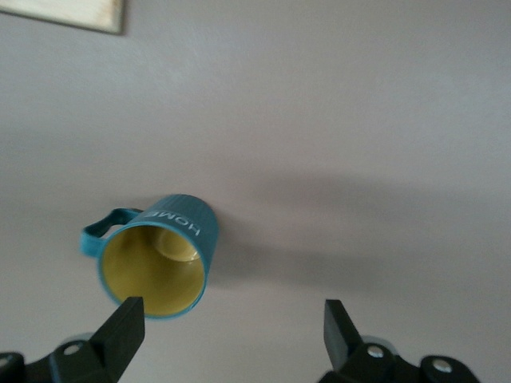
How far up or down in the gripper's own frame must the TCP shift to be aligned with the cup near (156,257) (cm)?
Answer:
2.5 down
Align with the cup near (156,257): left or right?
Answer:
left
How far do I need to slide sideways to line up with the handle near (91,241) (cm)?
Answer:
12.2 left
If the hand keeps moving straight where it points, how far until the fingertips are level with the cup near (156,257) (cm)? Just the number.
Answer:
15.4
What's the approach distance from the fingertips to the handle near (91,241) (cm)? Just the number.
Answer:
8.7
